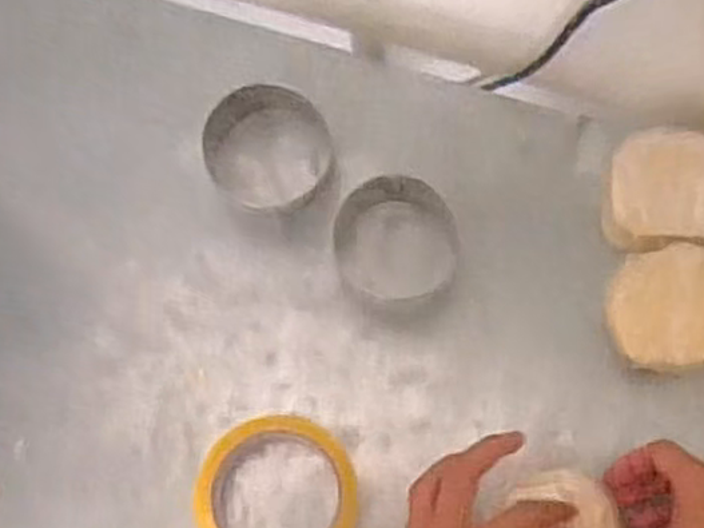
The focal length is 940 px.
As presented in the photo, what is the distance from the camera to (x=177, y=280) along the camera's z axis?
647 mm

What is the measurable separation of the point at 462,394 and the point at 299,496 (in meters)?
0.125

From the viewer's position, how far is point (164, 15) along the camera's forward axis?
2.194 ft

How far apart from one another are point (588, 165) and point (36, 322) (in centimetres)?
38.6

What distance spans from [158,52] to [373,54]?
0.152 m

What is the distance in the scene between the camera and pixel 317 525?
0.591 m

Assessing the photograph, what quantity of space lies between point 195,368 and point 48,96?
0.210m

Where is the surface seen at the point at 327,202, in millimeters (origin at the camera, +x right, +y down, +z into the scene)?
(-14, -40, 642)

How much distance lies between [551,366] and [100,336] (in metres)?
0.300

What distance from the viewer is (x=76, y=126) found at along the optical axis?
26.16 inches

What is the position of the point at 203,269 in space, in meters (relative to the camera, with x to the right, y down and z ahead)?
(-0.098, 0.005, 0.648)

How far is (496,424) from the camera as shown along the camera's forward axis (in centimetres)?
60.8

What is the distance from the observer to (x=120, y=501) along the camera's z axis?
1.996ft

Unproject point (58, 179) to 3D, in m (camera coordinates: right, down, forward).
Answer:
(-0.195, -0.055, 0.659)

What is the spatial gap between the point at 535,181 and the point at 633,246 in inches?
3.26

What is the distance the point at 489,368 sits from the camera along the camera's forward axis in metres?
0.619

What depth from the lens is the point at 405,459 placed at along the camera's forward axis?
1.990 feet

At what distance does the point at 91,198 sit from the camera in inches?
25.90
